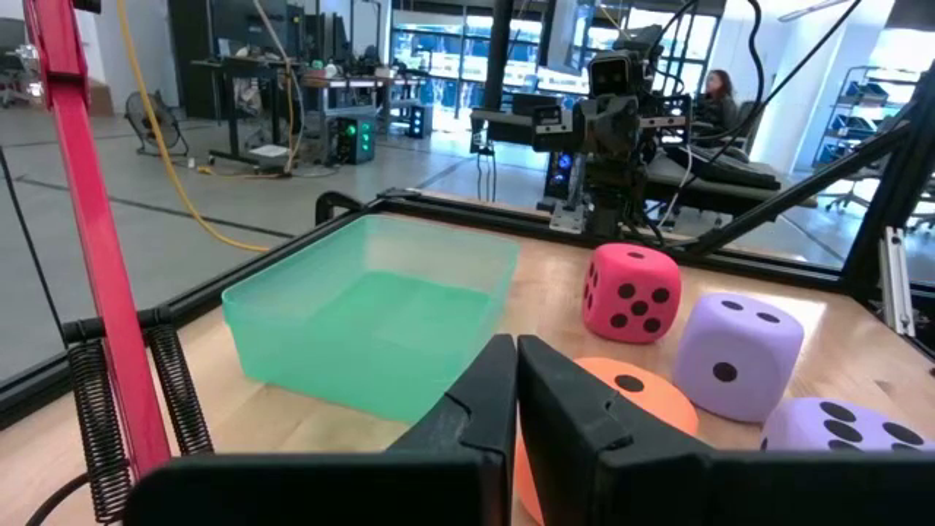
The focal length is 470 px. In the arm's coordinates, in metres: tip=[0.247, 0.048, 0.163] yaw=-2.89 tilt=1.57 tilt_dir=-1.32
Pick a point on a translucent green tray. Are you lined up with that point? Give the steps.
Translucent green tray: at (365, 320)
Spot straight below the gripper: below the picture
Gap right in the picture ≈ -0.097 m
Gap up in the picture ≈ 0.324 m
Picture right, in the arm's axes = (cos(yaw), sin(yaw)) = (cos(-2.89), sin(-2.89)) = (-0.969, -0.249)
Picture up, in the arm's axes = (-sin(yaw), cos(yaw)) = (0.249, -0.969)
Move = gap right · picture right + gap up · picture up = -0.097 · (-0.969, -0.249) + 0.324 · (0.249, -0.969) = (0.175, -0.290) m
Goal = tip + move = (0.247, 0.048) + (0.175, -0.290) = (0.422, -0.242) m
Length of the move = √(0.175² + (-0.290)²) = 0.339 m
Lined up (within 0.02 m)? 0.339 ≥ 0.02, so no
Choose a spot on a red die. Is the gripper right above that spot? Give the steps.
Red die: at (631, 284)
Spot straight below the gripper: below the picture
Gap right in the picture ≈ 0.159 m
Gap up in the picture ≈ 0.334 m
Picture right, in the arm's axes = (cos(yaw), sin(yaw)) = (cos(-2.89), sin(-2.89)) = (-0.969, -0.249)
Picture up, in the arm's axes = (-sin(yaw), cos(yaw)) = (0.249, -0.969)
Move = gap right · picture right + gap up · picture up = 0.159 · (-0.969, -0.249) + 0.334 · (0.249, -0.969) = (-0.071, -0.363) m
Goal = tip + move = (0.247, 0.048) + (-0.071, -0.363) = (0.176, -0.315) m
Length of the move = √((-0.071)² + (-0.363)²) = 0.370 m
Lined up (within 0.02 m)? 0.370 ≥ 0.02, so no
